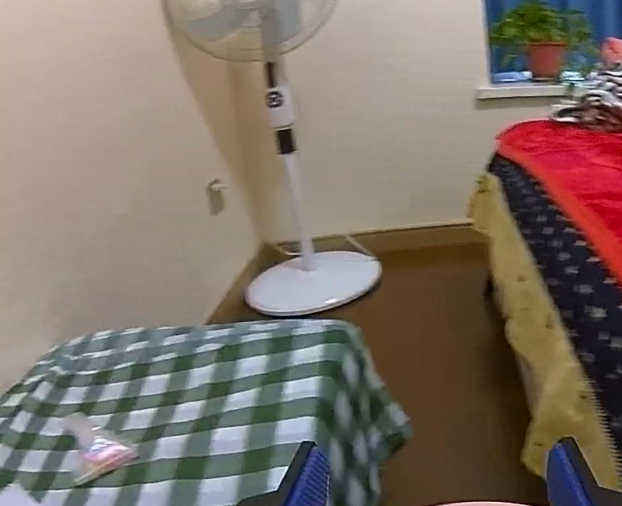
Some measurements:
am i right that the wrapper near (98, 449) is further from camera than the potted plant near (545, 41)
no
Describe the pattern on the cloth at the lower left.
It has a green and white checkered pattern.
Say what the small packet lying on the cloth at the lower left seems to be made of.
It seems to be made of thin, clear plastic.
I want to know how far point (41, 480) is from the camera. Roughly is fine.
0.41 metres
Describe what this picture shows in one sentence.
A gripper's blue-tipped fingers are at the bottom edge of a room with a cloth-covered surface, a white standing fan in the corner, a bed-like piece with red, dark and yellow covers, and a potted plant on a windowsill.
